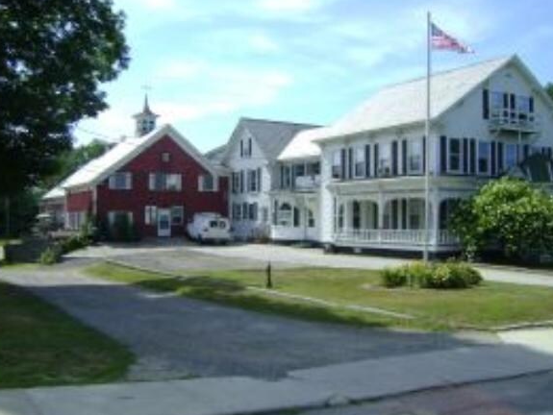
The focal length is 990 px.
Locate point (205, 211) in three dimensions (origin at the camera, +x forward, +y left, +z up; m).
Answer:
(71.58, 5.14, -0.31)

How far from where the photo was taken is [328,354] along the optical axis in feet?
53.4

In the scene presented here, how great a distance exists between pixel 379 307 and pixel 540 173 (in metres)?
26.9

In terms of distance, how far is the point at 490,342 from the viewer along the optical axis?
18.5 m

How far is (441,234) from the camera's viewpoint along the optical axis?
46.1 metres

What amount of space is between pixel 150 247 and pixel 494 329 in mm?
41827

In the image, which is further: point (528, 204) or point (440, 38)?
point (528, 204)

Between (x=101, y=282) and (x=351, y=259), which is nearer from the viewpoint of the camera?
(x=101, y=282)

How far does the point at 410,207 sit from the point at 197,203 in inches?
949

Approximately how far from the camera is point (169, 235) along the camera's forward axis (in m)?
69.7

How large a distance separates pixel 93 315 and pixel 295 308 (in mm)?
4705

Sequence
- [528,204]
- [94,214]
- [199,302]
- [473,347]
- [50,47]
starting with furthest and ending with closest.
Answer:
[94,214] > [528,204] > [50,47] > [199,302] > [473,347]

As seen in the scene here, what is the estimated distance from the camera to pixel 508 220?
138 feet

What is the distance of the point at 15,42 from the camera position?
3011 cm

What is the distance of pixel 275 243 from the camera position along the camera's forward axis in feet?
209

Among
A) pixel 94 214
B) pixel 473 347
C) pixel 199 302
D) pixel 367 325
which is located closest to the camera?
pixel 473 347

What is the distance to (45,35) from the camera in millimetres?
31119

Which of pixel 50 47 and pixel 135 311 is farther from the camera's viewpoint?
pixel 50 47

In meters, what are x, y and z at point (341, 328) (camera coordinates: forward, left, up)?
(20.25, -1.34, -2.47)

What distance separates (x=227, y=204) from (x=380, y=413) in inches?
2429

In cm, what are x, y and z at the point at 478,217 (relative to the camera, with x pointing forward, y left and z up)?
(4339, -884, -44)

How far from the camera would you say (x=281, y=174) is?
6700 cm

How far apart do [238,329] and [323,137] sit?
3705 cm
